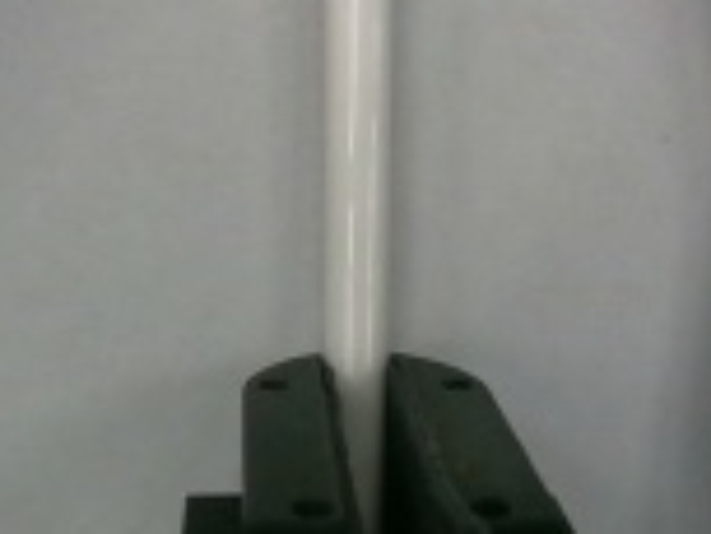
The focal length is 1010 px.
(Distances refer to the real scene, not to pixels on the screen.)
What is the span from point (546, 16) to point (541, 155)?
0.049 ft

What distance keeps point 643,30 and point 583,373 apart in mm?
37

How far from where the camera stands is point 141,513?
10.7 centimetres

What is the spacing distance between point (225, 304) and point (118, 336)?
0.01 m

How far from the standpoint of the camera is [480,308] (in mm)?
111

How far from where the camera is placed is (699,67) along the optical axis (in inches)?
4.49

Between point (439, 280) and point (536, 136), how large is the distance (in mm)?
19

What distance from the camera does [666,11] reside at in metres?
0.11

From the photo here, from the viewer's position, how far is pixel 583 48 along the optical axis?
0.11 metres

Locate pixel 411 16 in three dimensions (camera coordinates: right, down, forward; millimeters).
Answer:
(6, -27, 112)

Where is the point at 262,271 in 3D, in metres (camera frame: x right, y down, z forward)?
(-0.010, 0.001, 0.108)

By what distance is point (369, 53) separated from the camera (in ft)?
0.36

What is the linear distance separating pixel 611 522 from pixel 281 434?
0.05 meters

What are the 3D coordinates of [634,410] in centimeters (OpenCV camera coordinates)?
(3.0, 1.6, 11.2)

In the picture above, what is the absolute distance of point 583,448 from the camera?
111 mm

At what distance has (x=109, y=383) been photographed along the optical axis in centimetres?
10.7

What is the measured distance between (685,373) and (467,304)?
0.03 meters

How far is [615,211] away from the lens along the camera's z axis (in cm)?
11.3
